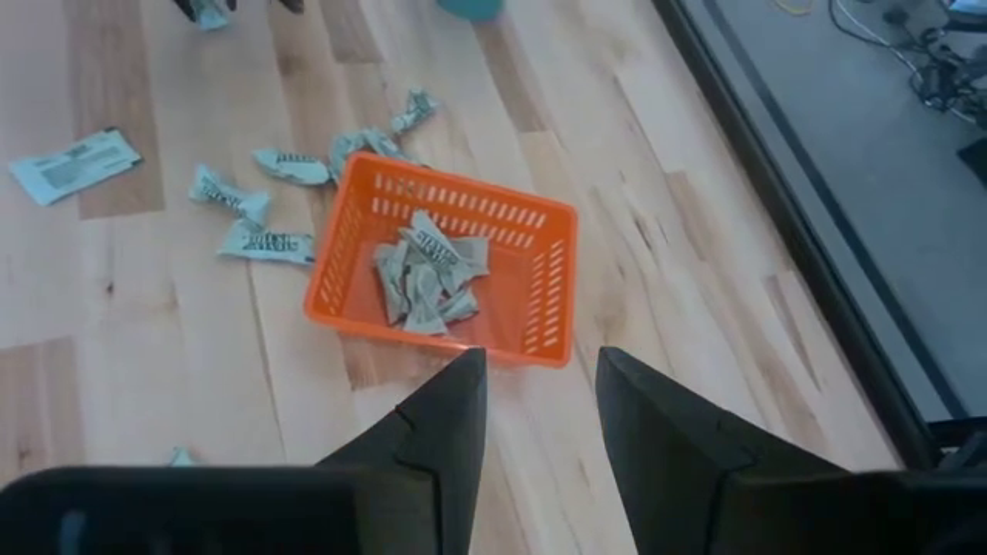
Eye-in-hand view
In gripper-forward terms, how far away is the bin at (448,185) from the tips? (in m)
0.233

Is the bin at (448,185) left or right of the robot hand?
left

